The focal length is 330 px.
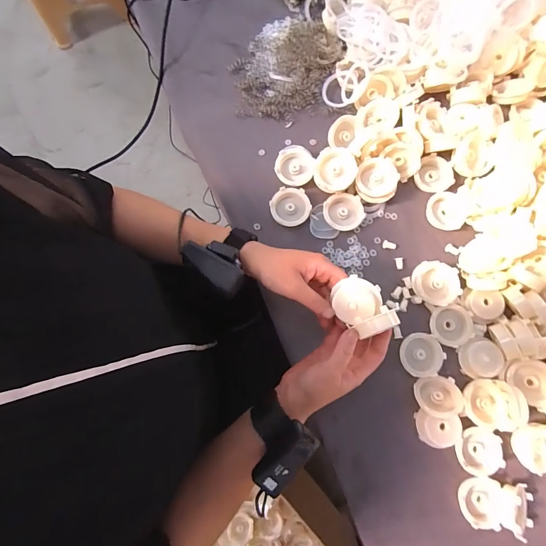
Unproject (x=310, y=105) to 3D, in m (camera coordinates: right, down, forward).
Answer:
(0.056, -0.251, 0.491)

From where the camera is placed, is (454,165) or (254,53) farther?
(254,53)

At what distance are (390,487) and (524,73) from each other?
24.03 inches

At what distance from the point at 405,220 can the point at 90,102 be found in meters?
1.32

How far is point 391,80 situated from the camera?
47.5cm

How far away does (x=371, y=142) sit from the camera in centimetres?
43.0

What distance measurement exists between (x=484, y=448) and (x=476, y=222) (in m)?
0.29

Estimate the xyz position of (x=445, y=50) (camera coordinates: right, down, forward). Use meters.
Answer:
(0.245, -0.315, 0.466)

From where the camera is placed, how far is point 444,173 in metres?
0.47

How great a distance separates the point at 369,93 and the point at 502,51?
19.1 cm

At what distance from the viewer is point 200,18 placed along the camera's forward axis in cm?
53.5

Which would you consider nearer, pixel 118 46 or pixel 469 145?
pixel 469 145

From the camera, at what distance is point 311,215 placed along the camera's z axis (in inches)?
17.98

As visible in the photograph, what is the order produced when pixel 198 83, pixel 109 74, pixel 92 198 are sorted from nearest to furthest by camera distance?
1. pixel 92 198
2. pixel 198 83
3. pixel 109 74

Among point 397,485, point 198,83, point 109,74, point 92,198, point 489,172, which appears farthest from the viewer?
point 109,74

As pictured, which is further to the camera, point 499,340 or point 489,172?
point 489,172

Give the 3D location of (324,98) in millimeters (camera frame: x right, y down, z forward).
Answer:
(76, -261, 491)

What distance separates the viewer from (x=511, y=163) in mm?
448

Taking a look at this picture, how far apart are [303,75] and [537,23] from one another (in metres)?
0.31

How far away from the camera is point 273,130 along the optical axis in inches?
19.17

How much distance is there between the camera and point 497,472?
402 millimetres

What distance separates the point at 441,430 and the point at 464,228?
268mm

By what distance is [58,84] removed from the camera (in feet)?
4.11
